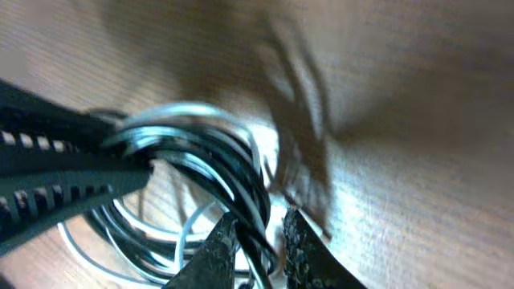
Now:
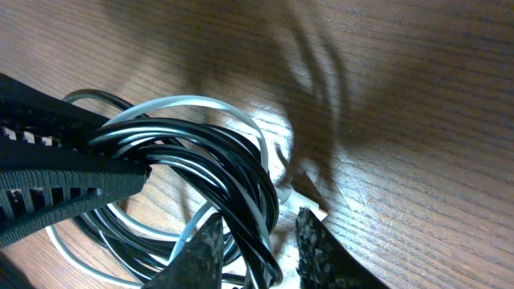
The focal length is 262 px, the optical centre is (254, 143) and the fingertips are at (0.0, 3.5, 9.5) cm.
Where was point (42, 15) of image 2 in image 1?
[47, 38]
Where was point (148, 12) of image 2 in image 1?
[147, 40]
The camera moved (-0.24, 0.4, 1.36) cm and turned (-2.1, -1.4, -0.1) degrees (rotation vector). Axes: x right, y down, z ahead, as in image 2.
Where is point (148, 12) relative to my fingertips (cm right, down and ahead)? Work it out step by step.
Same point in image 1: (147, 40)
Lens distortion: small
With the camera's turn undone = (147, 40) rotated by (2.1, 1.4, 0.1) degrees = (153, 30)
Disparity in y = 30 - 12 = 18 px
Pixels from centre = 30 - 143 = -113 px
Depth = (focal length · move down - pixels from centre · move ahead) / disparity = (262 · 0.4 - (-113) · 1.36) / 18 = (104.8 - (-153.68)) / 18 = 258.48 / 18 = 14.4 cm
Right of the camera = (x - centre x) · depth / focal length = (148 - 254) · 14.4 / 262 = -5.8 cm
Down from the camera = (y - centre y) · depth / focal length = (12 - 143) · 14.4 / 262 = -7.2 cm
Offset = (right, down, depth) - fingertips = (-5.8, -7.2, 14.4) - (0.0, 3.5, 9.5) = (-5.8, -10.7, 4.9) cm
Between the fingers? no
